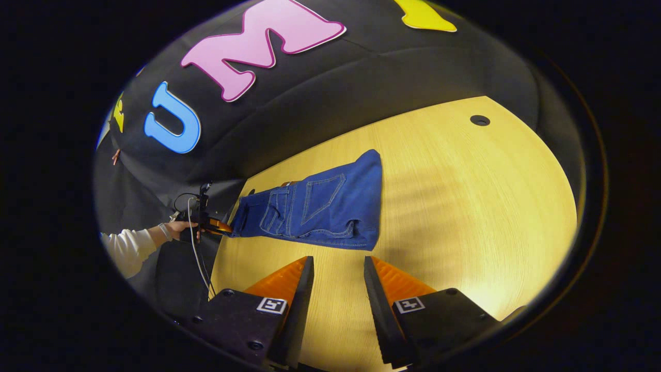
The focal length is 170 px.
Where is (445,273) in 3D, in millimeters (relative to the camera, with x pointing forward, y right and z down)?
(171, 169, 140)

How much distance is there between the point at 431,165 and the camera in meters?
0.29

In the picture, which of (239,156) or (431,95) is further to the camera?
(239,156)

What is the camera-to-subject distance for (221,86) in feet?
0.94

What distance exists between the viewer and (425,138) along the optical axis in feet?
1.09

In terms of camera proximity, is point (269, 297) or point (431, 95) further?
point (431, 95)

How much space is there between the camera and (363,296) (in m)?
0.21

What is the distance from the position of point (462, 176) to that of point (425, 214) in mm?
116

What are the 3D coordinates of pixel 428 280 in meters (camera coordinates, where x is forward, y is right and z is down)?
(0.180, 0.145, 0.152)

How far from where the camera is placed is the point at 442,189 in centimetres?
25.2

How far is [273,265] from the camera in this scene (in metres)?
0.36

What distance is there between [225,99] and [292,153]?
0.32m

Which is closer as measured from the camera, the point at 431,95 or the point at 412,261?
the point at 412,261

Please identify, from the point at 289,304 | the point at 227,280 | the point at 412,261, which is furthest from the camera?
the point at 227,280

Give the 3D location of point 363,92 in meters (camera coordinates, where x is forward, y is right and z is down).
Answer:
(0.363, 0.086, -0.294)

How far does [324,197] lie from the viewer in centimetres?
35.6

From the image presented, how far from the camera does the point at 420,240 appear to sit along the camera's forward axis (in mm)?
229

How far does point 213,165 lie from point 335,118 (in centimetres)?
54.1

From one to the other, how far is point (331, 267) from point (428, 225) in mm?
195

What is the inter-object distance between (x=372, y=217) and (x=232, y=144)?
527 mm

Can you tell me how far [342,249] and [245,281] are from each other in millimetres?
362

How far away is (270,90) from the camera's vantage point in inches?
13.28

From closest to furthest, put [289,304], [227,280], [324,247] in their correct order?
[289,304] → [324,247] → [227,280]
